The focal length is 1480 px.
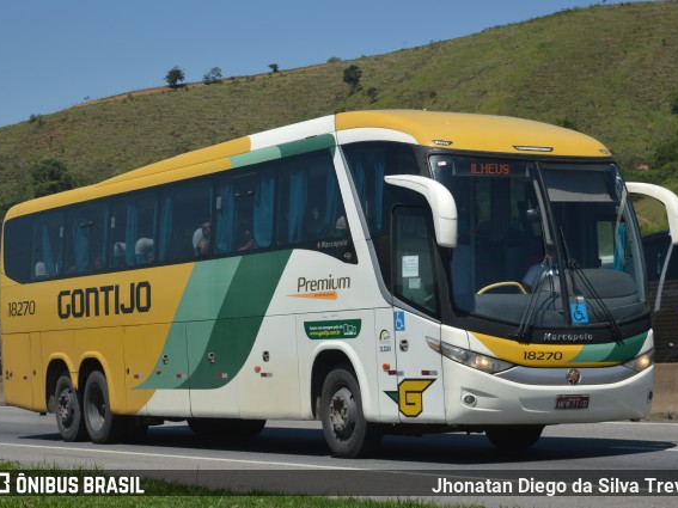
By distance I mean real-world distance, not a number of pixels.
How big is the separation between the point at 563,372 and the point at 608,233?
1696mm

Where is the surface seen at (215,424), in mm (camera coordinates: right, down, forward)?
(-1835, 2548, 22024)

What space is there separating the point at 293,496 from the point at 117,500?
1.45 meters

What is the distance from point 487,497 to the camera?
11940mm

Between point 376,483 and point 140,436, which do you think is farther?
point 140,436

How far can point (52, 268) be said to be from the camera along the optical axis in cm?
2365

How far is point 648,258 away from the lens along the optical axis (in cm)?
3397

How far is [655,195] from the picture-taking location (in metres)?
16.1

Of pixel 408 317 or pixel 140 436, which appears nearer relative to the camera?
pixel 408 317

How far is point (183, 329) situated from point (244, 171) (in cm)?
260

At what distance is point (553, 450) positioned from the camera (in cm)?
1700

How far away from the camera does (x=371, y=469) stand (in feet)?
48.4

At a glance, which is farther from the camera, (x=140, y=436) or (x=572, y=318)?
(x=140, y=436)

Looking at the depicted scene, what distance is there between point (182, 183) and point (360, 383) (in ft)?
17.6

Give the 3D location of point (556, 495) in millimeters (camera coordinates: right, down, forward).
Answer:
(1764, 1958, 11969)

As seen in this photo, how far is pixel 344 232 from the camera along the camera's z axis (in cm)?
1617

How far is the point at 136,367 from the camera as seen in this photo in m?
21.0

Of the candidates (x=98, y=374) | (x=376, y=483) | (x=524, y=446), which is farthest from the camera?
(x=98, y=374)

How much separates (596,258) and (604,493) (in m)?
3.87

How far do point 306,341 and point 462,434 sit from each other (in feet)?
17.9

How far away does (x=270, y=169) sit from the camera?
58.7 ft

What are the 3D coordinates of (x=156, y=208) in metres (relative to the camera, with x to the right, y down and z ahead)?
(-2.57, -0.64, 20.73)

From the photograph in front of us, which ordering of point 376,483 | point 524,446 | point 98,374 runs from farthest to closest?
point 98,374 > point 524,446 > point 376,483
